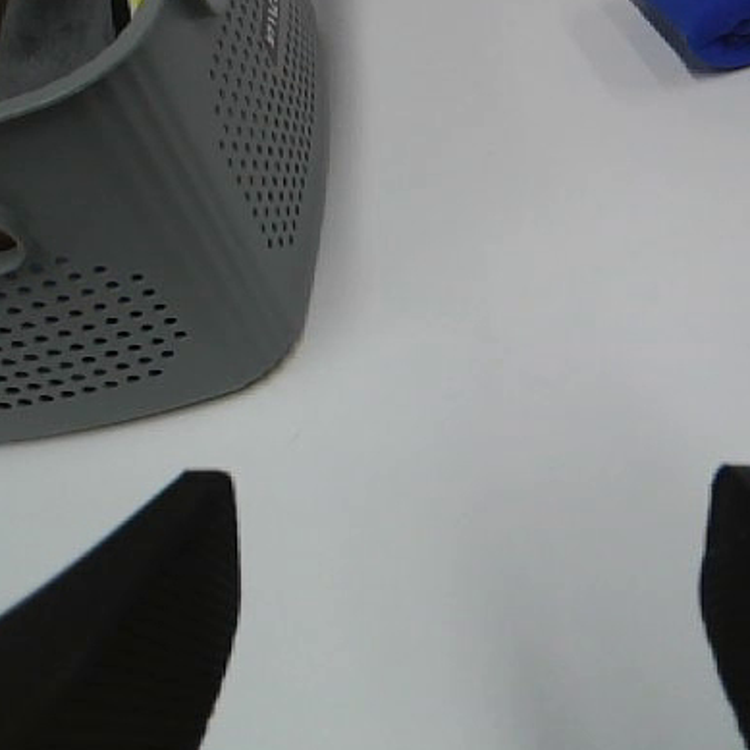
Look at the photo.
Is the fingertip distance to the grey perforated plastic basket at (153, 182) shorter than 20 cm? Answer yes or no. No.
